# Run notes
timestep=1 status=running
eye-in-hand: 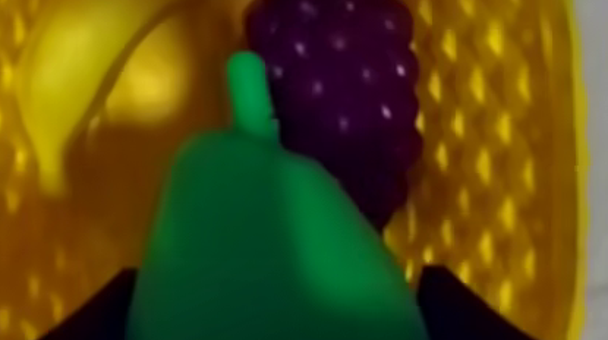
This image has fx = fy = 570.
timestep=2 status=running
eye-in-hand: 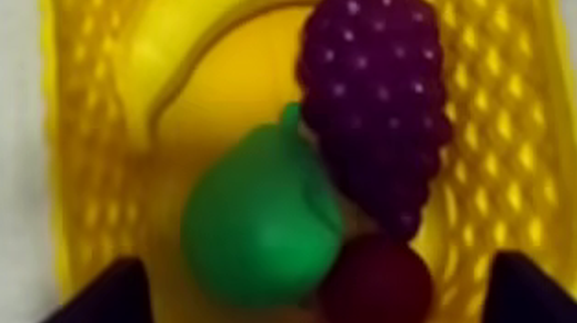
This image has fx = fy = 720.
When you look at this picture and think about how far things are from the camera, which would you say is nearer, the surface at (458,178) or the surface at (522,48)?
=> the surface at (522,48)
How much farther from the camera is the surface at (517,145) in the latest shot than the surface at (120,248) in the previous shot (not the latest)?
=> 59 mm
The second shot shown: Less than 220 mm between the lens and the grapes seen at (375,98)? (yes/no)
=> no
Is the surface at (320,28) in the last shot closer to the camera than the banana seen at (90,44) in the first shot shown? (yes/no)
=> no
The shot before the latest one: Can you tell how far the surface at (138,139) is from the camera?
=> approx. 210 mm
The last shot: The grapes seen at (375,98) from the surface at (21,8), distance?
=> approx. 172 mm
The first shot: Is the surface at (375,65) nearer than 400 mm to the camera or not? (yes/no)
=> yes
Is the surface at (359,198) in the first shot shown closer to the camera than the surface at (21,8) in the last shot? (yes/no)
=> yes
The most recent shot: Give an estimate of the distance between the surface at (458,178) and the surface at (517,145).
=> approx. 43 mm
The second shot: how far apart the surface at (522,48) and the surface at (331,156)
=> approx. 88 mm
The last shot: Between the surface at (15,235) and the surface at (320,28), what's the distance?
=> approx. 162 mm
